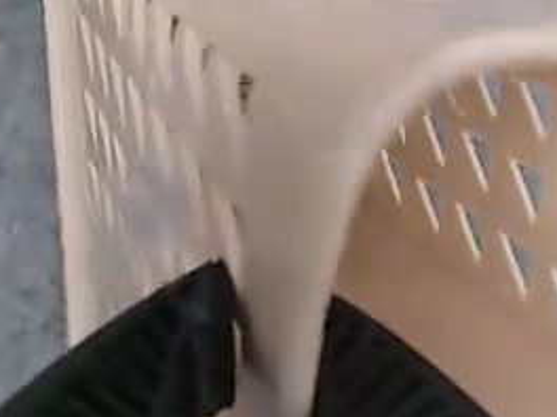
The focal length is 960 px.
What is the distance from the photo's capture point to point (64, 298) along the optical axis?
0.27 m

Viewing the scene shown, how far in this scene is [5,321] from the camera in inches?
10.37

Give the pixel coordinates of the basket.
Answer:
[513,169]

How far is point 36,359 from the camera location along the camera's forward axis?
0.27 meters

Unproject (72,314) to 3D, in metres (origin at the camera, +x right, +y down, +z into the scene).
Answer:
(-0.055, 0.028, 0.262)

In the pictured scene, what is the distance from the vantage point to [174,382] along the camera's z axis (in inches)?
4.30

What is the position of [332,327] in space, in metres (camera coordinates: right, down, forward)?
(0.007, 0.015, 0.119)

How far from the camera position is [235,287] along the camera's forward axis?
131 mm

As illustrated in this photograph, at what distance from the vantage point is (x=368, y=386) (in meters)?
0.11

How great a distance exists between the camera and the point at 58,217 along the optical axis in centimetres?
26.0

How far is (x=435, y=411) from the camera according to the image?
4.05 inches
